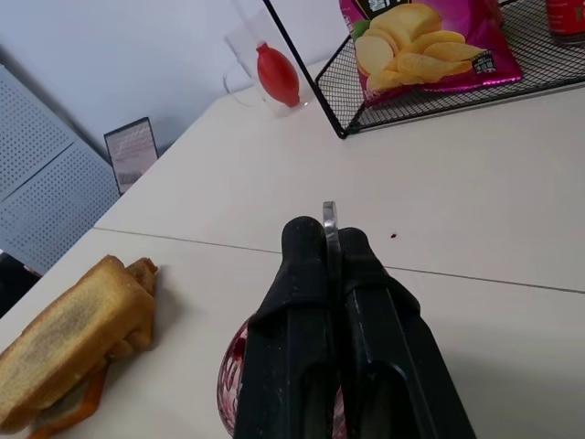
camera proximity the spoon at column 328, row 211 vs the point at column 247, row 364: The point at column 247, row 364
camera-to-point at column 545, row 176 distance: 21.1 cm
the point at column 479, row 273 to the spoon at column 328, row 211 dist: 13.2 cm
